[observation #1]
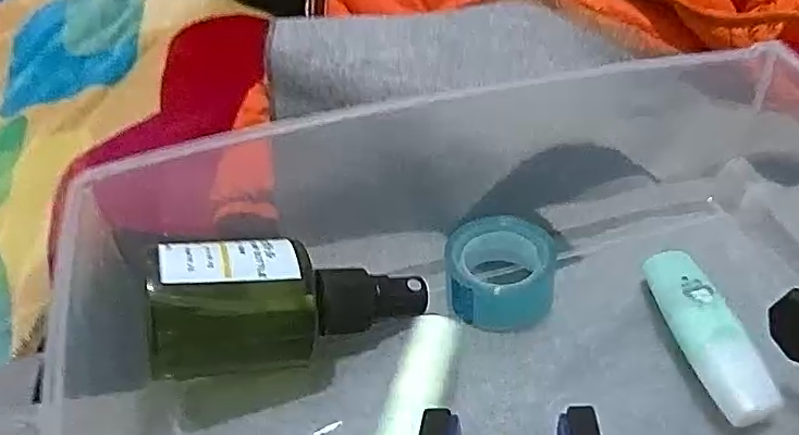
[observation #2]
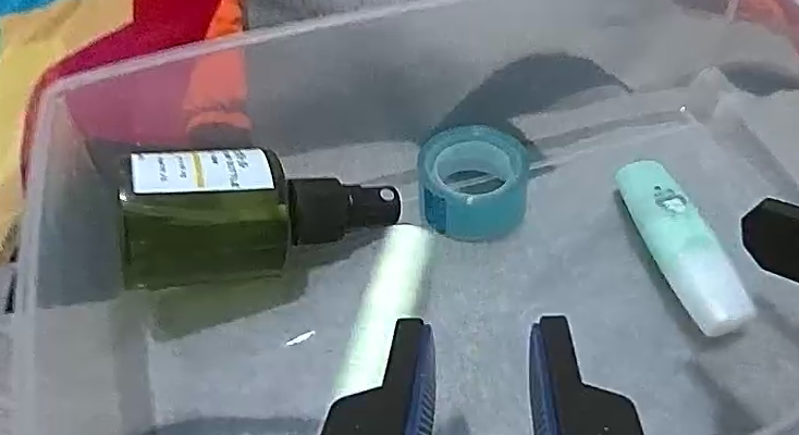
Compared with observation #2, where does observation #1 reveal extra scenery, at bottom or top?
top

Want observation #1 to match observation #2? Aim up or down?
down

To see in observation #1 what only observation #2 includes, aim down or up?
down

